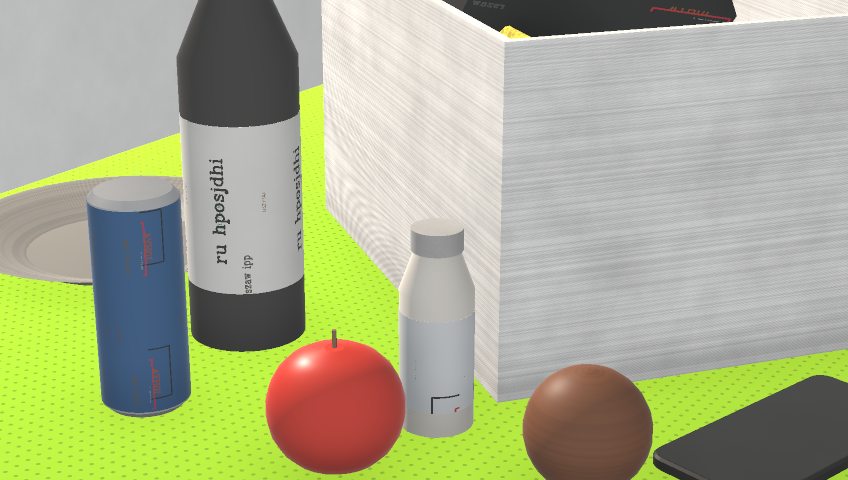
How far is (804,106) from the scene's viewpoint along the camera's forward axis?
36.55 inches

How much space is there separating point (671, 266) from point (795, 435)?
0.129 meters

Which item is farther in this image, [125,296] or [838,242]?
[838,242]

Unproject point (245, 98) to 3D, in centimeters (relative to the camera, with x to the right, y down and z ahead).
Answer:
(-10.8, -8.6, 93.8)

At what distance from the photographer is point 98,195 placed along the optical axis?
870mm

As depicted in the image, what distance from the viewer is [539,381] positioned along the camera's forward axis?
3.053ft

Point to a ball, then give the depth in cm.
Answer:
[587,425], 78.4 cm

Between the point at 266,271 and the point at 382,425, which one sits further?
the point at 266,271

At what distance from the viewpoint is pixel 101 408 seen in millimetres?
918

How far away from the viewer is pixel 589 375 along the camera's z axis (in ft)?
2.628

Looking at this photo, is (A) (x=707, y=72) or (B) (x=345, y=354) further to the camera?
(A) (x=707, y=72)

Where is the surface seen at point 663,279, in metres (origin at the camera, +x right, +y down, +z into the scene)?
(0.145, 0.024, 0.936)

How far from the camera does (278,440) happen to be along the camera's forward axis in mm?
824

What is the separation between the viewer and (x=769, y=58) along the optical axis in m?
0.909

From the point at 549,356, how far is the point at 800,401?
150mm

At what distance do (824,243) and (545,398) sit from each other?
263 millimetres

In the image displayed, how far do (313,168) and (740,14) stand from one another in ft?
1.408

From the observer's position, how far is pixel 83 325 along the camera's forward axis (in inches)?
40.73
